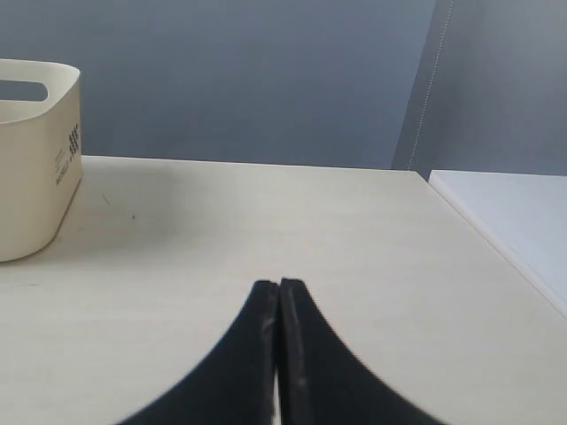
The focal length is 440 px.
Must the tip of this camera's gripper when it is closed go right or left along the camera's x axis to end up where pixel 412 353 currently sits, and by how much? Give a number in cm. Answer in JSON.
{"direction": "right", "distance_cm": 11.4}

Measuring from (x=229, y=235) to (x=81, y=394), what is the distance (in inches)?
9.13

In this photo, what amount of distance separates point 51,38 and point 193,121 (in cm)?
29.8

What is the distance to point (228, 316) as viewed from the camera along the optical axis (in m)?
0.396

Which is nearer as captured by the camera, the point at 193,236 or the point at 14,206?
the point at 14,206

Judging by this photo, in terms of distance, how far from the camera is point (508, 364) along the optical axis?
385 mm

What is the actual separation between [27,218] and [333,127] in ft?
2.366

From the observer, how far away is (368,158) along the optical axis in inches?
42.25

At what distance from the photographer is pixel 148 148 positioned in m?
0.954

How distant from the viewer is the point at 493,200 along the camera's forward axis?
0.659 metres

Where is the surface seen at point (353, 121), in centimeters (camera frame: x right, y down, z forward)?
(16.7, -16.9, 101.7)

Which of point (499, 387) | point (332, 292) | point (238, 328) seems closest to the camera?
point (238, 328)

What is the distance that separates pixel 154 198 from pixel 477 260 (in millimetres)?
406

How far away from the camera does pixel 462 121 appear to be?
0.974m

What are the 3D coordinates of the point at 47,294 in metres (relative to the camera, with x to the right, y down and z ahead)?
(-0.211, 0.090, 0.396)

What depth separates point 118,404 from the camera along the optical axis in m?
0.309

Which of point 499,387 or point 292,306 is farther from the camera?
point 499,387

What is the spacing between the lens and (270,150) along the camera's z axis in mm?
1011

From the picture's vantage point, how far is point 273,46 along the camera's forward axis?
35.41 inches

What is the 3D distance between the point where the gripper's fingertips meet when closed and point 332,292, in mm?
332

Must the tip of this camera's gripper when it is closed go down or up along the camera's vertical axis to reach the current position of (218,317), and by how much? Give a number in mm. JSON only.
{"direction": "down", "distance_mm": 79}

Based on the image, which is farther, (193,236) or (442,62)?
(442,62)

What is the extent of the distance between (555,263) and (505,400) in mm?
243

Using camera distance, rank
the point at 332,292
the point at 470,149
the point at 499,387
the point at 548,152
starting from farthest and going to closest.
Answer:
the point at 470,149 → the point at 548,152 → the point at 332,292 → the point at 499,387

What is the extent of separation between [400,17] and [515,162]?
38.0cm

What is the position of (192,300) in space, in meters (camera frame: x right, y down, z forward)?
(-0.084, 0.100, 0.409)

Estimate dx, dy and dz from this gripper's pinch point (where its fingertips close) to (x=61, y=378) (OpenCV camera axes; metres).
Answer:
(-0.161, 0.103, 0.202)
